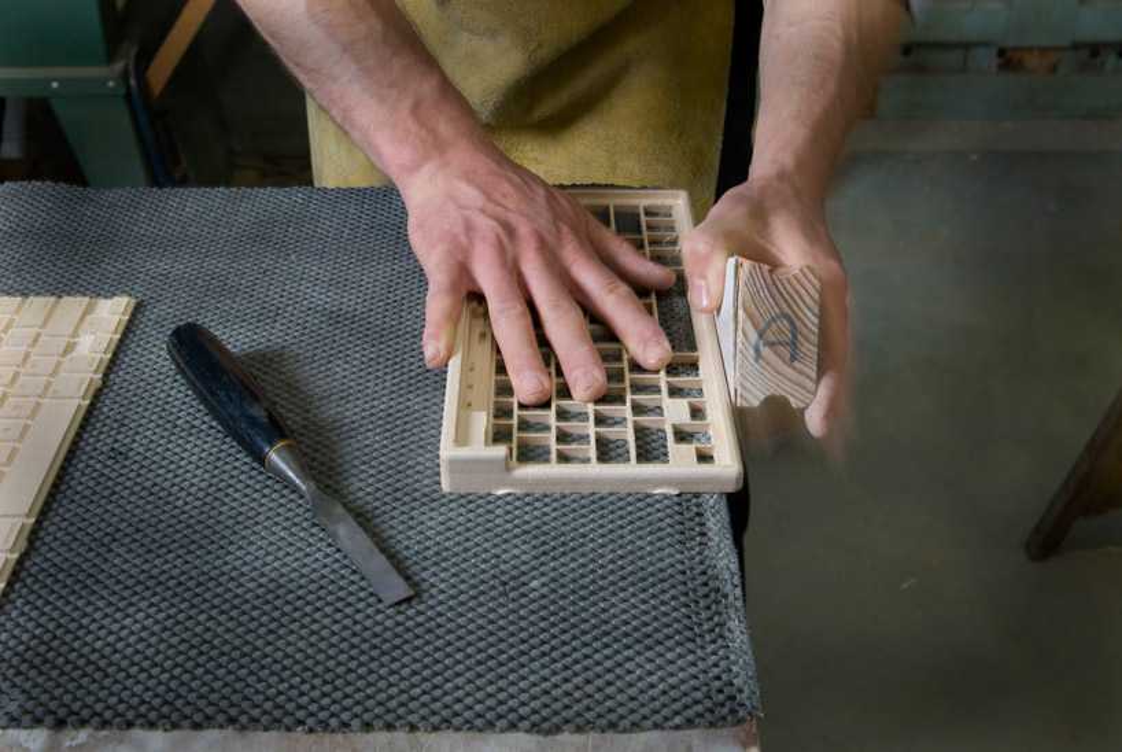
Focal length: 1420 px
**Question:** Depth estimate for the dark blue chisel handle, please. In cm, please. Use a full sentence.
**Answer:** The z-distance from the camera to the dark blue chisel handle is 92.3 centimetres.

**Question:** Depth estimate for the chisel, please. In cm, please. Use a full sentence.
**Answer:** The z-distance from the camera to the chisel is 89.7 centimetres.

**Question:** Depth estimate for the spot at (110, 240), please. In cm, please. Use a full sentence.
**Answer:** The z-distance from the camera to the spot at (110, 240) is 108.8 centimetres.

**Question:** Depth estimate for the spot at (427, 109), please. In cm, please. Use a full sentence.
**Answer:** The z-distance from the camera to the spot at (427, 109) is 109.4 centimetres.

